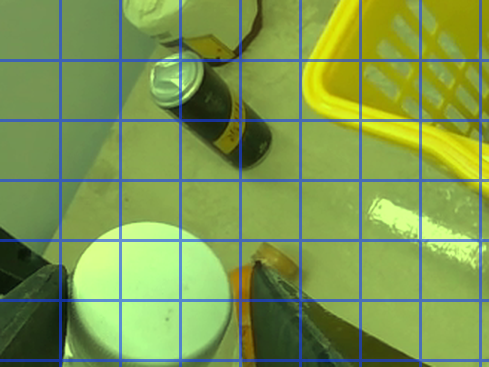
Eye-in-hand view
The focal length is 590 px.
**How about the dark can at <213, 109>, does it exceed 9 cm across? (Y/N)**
N

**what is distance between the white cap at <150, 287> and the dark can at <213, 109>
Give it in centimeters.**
40.3 cm

